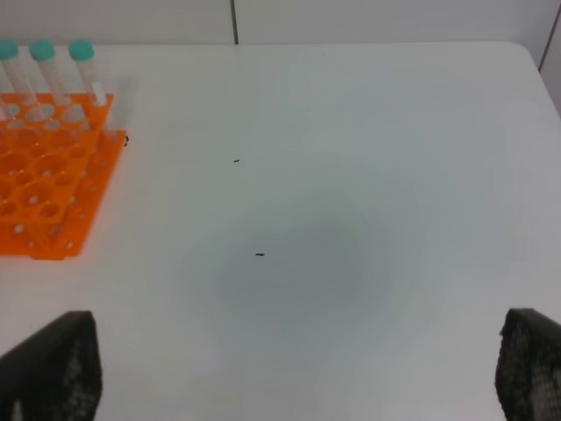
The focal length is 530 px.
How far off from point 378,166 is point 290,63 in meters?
0.208

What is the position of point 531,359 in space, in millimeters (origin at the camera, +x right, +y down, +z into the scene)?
(50, 30, 109)

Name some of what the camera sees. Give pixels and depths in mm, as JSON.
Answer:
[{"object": "rack", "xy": [44, 184], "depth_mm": 475}]

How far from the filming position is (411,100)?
0.618m

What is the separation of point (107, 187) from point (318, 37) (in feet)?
1.132

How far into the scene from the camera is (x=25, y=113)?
522mm

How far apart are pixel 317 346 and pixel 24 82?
36.8 cm

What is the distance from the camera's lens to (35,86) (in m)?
0.651

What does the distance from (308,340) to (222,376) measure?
71mm

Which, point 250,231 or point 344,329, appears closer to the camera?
point 344,329

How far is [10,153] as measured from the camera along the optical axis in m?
0.501

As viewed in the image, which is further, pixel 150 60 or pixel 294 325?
pixel 150 60

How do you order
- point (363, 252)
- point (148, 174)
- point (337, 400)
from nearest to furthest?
point (337, 400) < point (363, 252) < point (148, 174)

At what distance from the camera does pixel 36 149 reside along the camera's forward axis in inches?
20.26

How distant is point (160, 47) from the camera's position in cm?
70.0

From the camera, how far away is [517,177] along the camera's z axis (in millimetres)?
532

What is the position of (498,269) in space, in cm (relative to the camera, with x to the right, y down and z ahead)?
(18.3, 5.0, 45.8)

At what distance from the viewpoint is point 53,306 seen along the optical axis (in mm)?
440
